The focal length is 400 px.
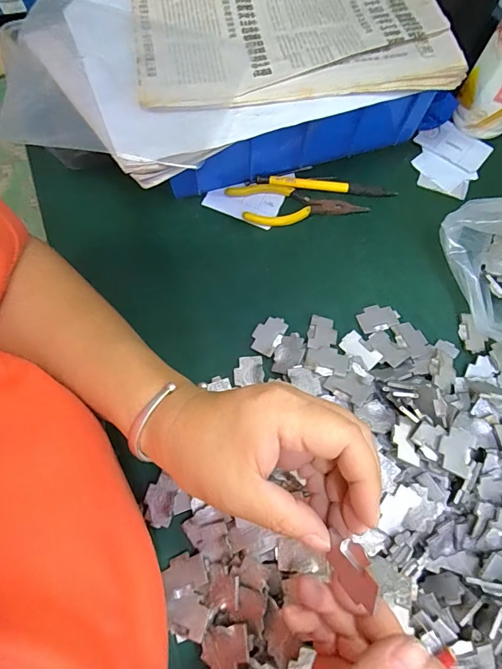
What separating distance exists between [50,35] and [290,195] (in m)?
0.250

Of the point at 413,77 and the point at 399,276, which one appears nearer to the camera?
the point at 413,77

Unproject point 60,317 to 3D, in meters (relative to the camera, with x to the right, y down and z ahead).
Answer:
(-0.116, -0.011, 0.242)

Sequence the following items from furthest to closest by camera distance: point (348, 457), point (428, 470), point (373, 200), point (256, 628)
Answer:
point (373, 200)
point (428, 470)
point (256, 628)
point (348, 457)

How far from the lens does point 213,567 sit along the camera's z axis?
286 millimetres

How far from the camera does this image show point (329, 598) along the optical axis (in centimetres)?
21.2

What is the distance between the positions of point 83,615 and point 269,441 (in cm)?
11.5

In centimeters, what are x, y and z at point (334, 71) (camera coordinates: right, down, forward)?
(6.9, -21.7, 32.1)

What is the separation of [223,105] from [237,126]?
22 millimetres

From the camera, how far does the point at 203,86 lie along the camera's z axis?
12.58 inches

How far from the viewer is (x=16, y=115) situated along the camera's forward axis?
0.353 meters

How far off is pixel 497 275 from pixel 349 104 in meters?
0.209

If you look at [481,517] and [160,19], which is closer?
[481,517]

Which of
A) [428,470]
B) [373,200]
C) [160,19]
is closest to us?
[428,470]

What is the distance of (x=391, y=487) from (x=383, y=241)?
0.231m

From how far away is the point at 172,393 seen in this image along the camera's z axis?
0.219m

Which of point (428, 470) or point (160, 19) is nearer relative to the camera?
point (428, 470)

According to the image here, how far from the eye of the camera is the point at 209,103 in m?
0.318

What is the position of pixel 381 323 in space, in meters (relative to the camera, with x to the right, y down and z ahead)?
(0.120, -0.011, 0.360)

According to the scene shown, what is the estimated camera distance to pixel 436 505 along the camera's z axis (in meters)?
0.291

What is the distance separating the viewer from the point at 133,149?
0.303m

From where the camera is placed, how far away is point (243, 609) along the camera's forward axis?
0.270m

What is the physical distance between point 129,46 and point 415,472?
0.413 meters
